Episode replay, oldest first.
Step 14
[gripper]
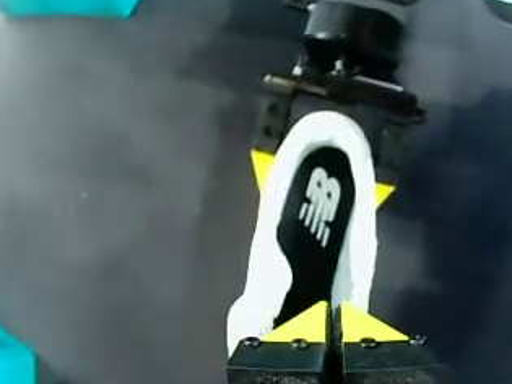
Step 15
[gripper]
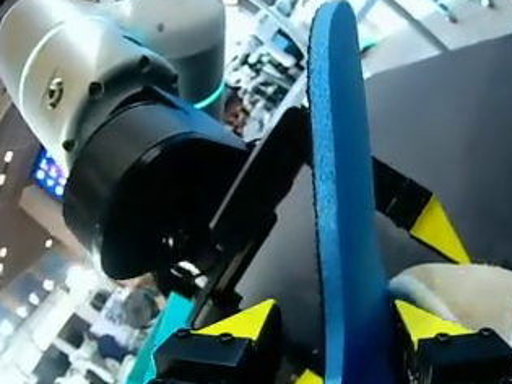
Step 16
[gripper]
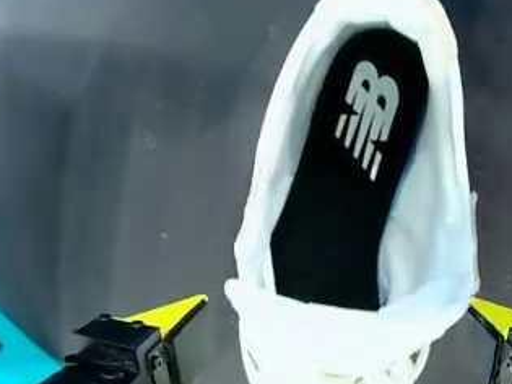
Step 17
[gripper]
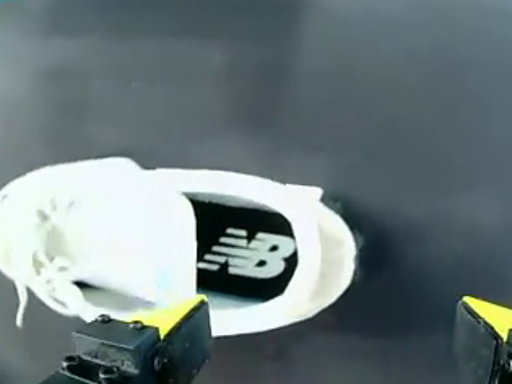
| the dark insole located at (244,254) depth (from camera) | 21cm |
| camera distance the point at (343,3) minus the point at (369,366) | 4cm |
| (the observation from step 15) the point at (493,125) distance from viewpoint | 27cm |
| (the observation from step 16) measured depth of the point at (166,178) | 25cm |
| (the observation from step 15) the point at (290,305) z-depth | 48cm |
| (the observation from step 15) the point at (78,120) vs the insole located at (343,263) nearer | the insole located at (343,263) |
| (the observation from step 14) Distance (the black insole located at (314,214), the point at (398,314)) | 13cm |
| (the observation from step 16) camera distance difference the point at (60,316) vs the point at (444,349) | 10cm |
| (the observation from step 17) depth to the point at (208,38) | 28cm |
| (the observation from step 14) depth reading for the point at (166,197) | 33cm |
